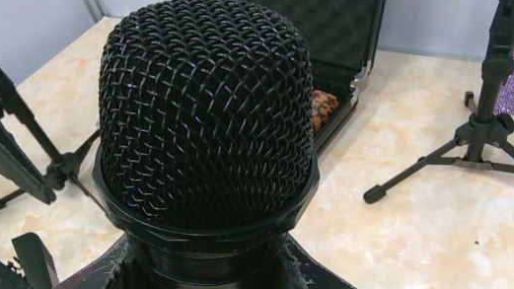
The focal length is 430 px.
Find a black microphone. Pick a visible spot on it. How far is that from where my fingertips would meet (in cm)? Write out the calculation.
Where the fingertips would meet: pixel (211, 232), depth ≈ 14.9 cm
Black microphone: pixel (206, 171), depth ≈ 8.1 cm
Ahead = object depth - fingertip depth = 8.1 - 14.9 = -6.8 cm
Right of the fingertips ≈ 0.1 cm
Down from the fingertips ≈ -2.1 cm
Total distance = √(ahead² + right² + down²) = √((-6.8)² + 0.1² + (-2.1)²) = 7.1 cm
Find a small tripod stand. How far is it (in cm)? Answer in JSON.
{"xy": [488, 128], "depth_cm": 38.9}
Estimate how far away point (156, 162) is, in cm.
8.1
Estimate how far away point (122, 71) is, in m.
0.08
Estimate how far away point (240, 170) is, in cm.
8.2
